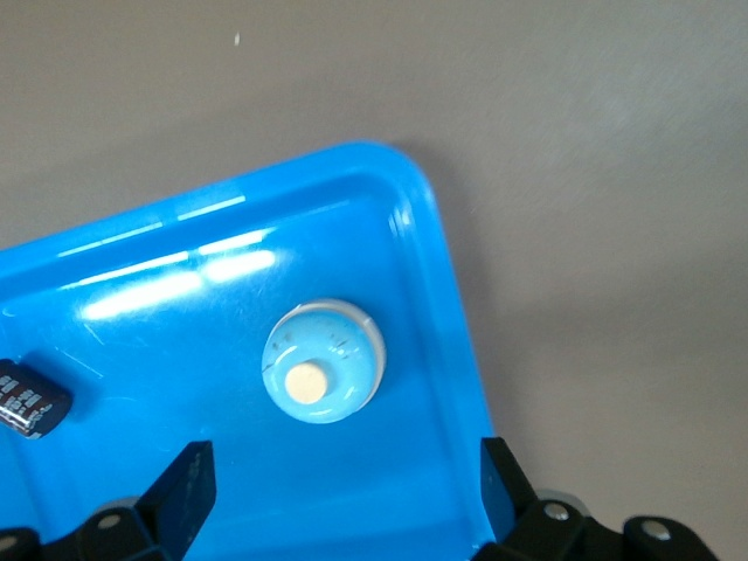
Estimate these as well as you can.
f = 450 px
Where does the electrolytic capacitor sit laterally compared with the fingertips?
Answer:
185 mm to the left
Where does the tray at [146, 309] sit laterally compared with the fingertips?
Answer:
122 mm to the left
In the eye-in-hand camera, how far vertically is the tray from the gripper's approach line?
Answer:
32 mm up
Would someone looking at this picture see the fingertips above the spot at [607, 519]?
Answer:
yes
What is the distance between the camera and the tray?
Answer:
263 mm
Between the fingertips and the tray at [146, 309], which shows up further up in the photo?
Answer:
the tray at [146, 309]
